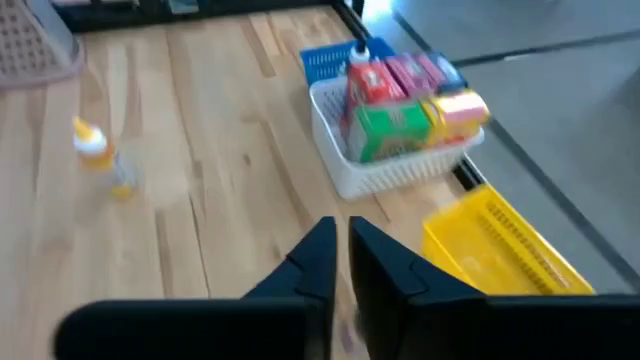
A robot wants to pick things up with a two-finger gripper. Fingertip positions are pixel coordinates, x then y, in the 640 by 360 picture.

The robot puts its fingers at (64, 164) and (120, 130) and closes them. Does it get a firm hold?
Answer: Yes

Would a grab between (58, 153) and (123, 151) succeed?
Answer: Yes

